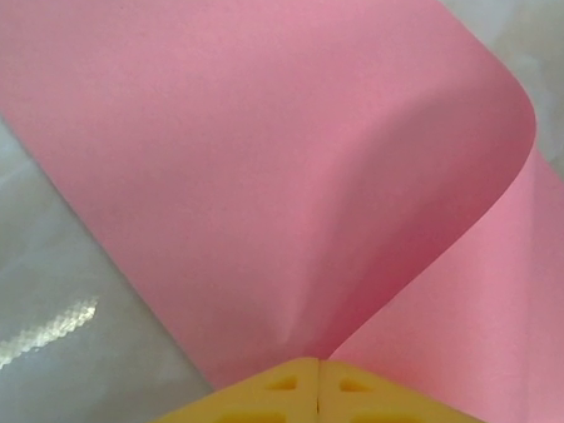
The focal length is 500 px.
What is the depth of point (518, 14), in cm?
13.1
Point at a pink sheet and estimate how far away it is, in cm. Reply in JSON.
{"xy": [293, 150], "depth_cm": 10.9}
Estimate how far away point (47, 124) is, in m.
0.096
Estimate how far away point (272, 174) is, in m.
0.107
